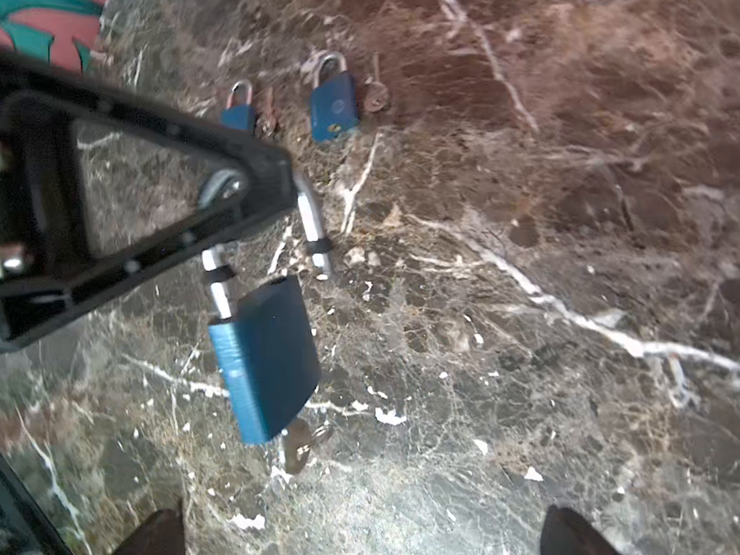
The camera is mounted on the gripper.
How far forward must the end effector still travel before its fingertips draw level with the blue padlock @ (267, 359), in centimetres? 5.2
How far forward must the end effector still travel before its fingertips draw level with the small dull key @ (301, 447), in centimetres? 16.1
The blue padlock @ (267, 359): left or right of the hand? left
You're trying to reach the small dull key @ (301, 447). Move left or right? left
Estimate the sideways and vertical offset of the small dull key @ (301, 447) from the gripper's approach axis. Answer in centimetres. left: 3.7, then down: 14.2
